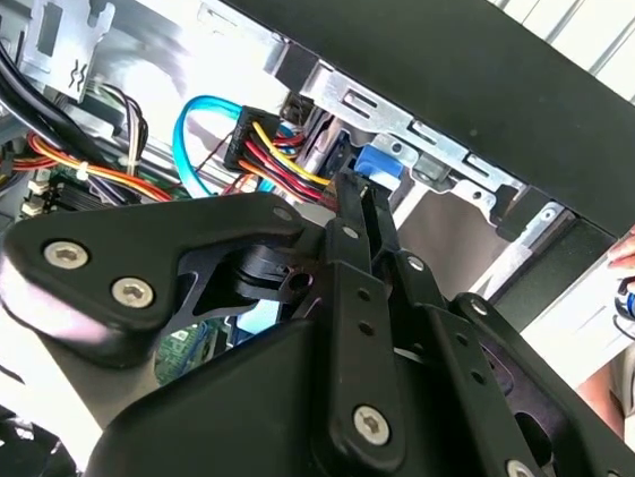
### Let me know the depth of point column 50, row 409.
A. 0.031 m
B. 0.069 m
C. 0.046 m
B

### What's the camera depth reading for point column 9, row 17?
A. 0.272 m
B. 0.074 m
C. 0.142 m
A

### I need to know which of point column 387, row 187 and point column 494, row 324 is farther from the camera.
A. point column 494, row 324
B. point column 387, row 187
B

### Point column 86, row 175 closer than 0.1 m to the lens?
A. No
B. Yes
A

